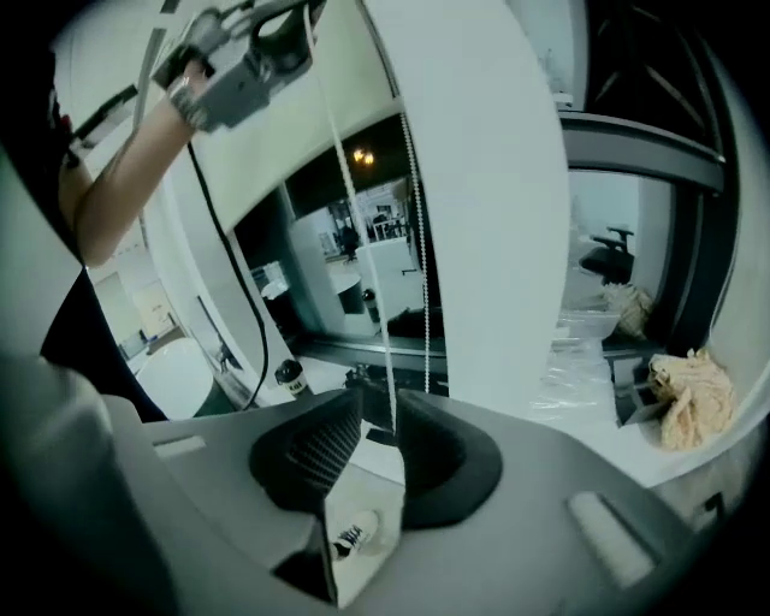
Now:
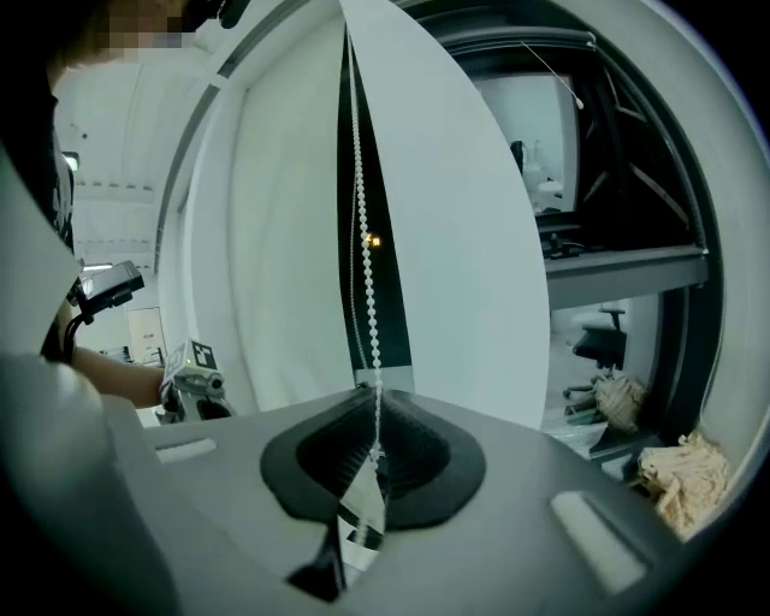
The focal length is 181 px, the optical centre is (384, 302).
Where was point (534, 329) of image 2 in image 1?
moved
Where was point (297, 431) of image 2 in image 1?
on the gripper
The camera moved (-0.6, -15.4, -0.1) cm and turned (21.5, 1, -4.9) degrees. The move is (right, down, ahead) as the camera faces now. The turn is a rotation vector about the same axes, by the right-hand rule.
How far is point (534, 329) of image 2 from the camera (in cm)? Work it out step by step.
Match in image 1: it moved, so can't triangulate
Depth: about 10.1 cm
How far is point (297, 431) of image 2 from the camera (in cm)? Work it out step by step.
Match in image 1: it moves with the camera, so can't triangulate
Depth: about 5.8 cm
